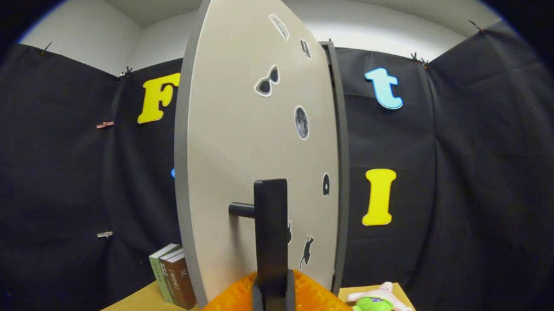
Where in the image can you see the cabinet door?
(235, 154)

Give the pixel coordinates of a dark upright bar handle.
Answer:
(271, 231)

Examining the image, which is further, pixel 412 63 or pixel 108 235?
pixel 412 63

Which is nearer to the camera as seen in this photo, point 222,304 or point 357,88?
point 222,304

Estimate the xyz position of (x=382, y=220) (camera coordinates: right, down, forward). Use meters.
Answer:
(0.538, 0.364, 0.922)

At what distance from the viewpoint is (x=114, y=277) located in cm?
71.8

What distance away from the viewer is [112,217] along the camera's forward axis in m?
0.861

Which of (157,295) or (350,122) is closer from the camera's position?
(157,295)

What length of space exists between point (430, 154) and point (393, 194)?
0.357 meters

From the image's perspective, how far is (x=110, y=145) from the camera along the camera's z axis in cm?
92.1

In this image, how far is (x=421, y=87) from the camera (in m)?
0.992

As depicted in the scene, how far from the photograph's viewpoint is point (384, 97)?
0.984 metres

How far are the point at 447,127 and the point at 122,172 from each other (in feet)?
5.862

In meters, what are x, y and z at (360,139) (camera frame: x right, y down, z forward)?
(0.406, -0.099, 0.974)

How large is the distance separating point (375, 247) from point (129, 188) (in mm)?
1358

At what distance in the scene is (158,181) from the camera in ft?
3.057

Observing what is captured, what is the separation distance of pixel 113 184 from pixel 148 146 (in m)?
0.338

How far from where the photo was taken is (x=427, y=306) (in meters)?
0.644

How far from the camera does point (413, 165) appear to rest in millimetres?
942
